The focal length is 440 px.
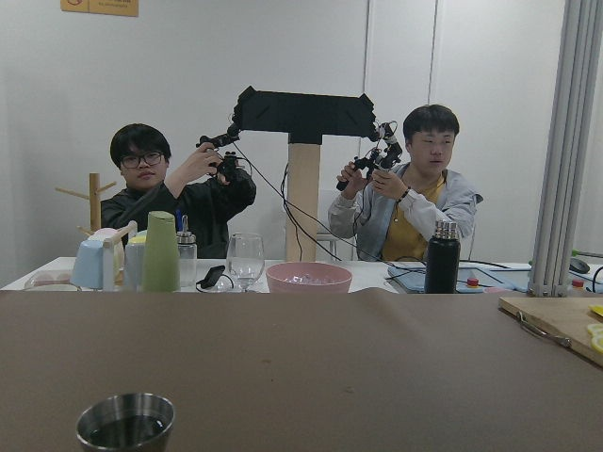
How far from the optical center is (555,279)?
0.840 meters

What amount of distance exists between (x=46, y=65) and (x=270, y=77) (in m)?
1.227

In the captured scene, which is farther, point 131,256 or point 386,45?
point 386,45

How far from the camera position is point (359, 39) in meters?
2.631

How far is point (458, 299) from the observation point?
2.670 ft

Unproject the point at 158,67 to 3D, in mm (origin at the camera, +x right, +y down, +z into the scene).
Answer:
(-809, -912, 2474)

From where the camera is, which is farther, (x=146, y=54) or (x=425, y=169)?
(x=146, y=54)

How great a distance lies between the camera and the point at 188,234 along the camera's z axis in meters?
0.998

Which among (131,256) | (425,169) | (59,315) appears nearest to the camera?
(59,315)

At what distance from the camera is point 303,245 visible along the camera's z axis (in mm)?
1410

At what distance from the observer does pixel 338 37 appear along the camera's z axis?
260.9cm

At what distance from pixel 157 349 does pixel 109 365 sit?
6.2 centimetres

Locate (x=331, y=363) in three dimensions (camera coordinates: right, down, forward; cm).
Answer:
(3.6, 16.7, 53.9)

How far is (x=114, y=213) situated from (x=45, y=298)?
2.517ft

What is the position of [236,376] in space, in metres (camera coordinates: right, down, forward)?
(-0.074, 0.169, 0.500)

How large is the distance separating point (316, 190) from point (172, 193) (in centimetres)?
47.4

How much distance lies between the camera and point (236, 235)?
0.871 m

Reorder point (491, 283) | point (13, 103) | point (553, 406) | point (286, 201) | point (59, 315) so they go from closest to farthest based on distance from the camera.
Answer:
point (553, 406) < point (59, 315) < point (491, 283) < point (286, 201) < point (13, 103)

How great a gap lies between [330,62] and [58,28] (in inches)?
59.50

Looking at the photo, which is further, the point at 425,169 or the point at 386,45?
the point at 386,45

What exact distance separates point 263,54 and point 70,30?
1052 mm

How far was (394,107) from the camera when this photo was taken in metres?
2.729

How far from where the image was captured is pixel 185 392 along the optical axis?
46.1 cm
